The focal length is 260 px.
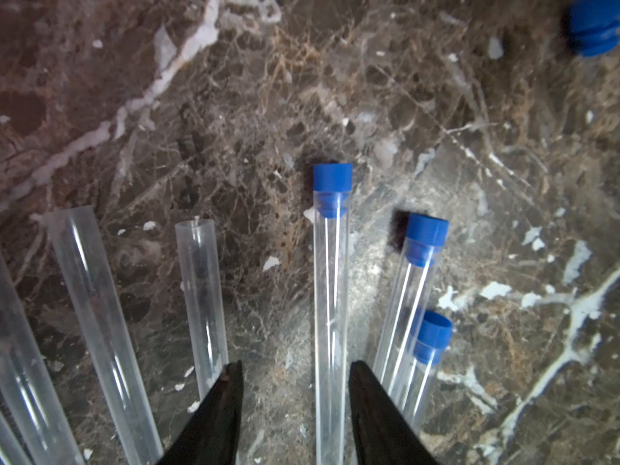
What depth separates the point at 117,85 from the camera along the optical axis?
0.095m

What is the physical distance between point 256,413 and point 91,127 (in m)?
0.145

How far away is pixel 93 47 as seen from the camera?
92 mm

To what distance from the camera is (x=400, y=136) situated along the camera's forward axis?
0.114 m

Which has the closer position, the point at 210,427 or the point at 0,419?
the point at 210,427

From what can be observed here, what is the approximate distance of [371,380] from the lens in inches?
3.30

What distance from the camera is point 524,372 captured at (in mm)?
150

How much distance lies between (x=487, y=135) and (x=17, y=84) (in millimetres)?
192

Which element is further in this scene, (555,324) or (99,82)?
(555,324)

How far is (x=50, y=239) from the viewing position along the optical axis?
0.339 ft

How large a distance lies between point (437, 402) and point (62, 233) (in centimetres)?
19.7

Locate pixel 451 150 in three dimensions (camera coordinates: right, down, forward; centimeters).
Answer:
(6.2, -3.4, 11.9)

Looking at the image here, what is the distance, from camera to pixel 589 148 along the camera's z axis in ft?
0.415

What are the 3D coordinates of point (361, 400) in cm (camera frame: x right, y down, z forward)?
(1.6, 4.9, 8.4)

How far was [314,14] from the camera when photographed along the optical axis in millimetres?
100

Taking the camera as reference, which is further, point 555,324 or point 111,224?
point 555,324

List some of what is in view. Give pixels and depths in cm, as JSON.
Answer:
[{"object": "blue stoppers", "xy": [333, 177], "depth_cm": 10.0}]

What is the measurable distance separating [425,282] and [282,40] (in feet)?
0.370
